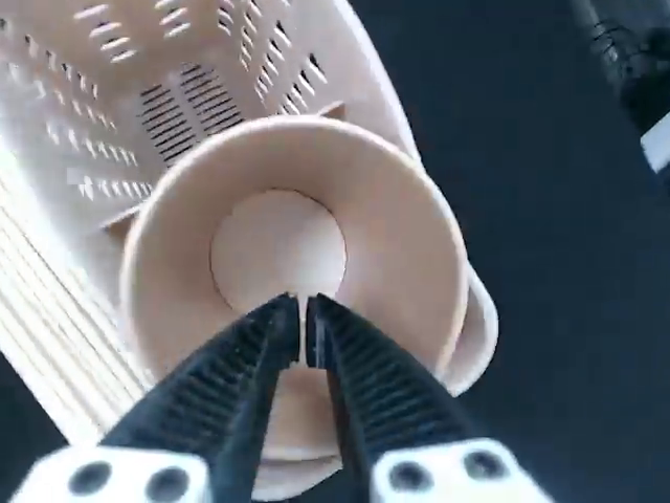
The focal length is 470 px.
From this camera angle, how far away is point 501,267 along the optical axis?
0.989ft

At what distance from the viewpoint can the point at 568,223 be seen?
1.029 feet

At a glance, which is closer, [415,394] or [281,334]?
[415,394]

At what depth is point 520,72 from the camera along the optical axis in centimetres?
29.9

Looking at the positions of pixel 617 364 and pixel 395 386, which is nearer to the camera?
pixel 395 386

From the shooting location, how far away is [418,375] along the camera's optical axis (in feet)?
0.334

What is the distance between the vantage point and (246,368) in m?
0.105

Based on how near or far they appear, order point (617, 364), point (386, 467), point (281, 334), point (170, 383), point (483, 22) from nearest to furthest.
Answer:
point (386, 467)
point (170, 383)
point (281, 334)
point (483, 22)
point (617, 364)

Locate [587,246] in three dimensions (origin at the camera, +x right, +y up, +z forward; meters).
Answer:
(0.173, 0.000, 0.319)

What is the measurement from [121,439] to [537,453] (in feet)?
1.008

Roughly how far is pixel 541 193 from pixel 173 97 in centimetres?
22.9

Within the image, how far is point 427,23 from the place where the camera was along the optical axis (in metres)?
0.280

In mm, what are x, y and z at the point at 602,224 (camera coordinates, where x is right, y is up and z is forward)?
(184, 14, 321)

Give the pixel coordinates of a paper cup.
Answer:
(387, 241)

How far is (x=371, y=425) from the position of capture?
8.9cm

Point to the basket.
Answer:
(106, 94)

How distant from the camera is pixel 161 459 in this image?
77 mm

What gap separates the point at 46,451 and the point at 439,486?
232 mm
